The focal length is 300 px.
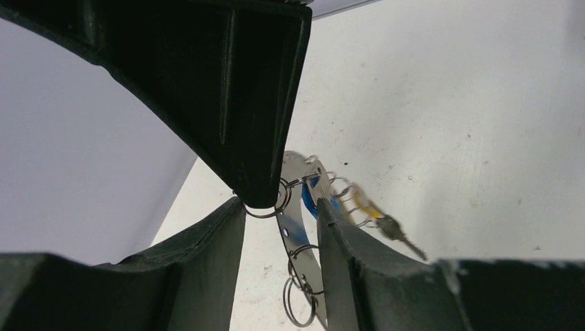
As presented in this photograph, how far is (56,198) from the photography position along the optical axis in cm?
57.1

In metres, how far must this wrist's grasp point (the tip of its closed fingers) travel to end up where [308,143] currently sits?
0.397

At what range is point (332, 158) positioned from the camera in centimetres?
49.0

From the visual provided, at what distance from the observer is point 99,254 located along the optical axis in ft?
2.101

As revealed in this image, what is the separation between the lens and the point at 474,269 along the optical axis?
0.107 feet

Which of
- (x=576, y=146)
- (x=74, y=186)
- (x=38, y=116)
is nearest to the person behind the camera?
(x=576, y=146)

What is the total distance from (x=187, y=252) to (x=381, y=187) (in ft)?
1.213

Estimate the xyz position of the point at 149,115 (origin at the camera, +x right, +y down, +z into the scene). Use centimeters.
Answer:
(-32.9, -12.5, 69.2)

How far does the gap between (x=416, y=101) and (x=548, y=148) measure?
0.178 meters

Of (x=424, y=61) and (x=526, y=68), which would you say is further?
(x=424, y=61)

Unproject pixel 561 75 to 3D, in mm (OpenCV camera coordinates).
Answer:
(323, -112, 352)

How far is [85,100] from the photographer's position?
0.589m

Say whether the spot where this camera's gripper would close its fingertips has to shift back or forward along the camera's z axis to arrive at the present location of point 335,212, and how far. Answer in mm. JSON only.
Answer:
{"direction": "back", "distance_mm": 31}

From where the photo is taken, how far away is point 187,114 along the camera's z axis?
0.105 meters

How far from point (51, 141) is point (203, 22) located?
0.627m

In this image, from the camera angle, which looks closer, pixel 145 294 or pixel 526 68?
pixel 145 294

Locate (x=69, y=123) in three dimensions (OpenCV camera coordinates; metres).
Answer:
(-0.430, -0.088, 0.573)

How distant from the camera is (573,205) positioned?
0.944 ft

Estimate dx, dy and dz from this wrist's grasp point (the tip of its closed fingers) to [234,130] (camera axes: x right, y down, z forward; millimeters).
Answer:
(-16, -31, -39)

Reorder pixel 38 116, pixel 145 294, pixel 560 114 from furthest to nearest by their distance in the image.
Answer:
pixel 38 116 > pixel 560 114 > pixel 145 294

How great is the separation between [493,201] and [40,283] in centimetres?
39.0

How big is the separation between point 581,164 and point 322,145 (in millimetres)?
326

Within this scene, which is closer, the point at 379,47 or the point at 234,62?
the point at 234,62

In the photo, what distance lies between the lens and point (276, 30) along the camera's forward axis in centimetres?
9.6

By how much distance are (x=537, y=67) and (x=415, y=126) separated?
15.8 cm

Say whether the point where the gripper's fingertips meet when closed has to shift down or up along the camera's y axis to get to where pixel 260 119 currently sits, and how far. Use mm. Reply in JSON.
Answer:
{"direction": "up", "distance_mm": 35}

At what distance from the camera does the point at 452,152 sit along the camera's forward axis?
0.383 m
